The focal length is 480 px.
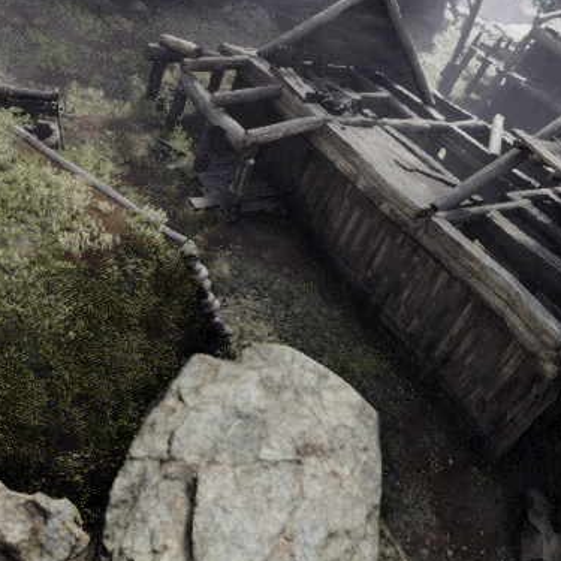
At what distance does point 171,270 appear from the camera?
9.62 meters

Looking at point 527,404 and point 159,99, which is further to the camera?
point 159,99

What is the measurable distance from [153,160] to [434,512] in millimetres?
13084

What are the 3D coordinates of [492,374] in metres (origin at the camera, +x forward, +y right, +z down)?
(10.78, 5.05, 2.25)

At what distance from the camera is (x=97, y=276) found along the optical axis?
862 cm

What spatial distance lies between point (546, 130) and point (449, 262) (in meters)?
4.84

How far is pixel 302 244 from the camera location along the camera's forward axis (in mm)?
15379

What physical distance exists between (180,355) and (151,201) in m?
6.30

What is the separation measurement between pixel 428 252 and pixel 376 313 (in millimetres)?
2579

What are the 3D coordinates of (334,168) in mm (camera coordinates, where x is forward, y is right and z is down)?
(14291, 1657, -3288)

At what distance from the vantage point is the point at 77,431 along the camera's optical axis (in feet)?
27.4

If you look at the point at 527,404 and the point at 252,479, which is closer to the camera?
the point at 252,479

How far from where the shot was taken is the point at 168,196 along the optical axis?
1524 centimetres

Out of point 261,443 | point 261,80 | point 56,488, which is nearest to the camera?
point 56,488

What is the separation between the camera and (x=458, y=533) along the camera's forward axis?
32.0ft

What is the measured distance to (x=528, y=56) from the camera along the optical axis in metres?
26.2

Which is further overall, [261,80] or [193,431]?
[261,80]

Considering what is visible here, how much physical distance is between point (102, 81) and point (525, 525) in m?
19.6

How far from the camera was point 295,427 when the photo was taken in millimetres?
9163

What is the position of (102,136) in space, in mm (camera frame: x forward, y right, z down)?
(16500, -5678, -4605)

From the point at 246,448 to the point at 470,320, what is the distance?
605 centimetres

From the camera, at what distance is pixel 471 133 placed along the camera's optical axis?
19.8 metres

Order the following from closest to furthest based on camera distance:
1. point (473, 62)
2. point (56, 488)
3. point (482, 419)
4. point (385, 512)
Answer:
point (56, 488) → point (385, 512) → point (482, 419) → point (473, 62)
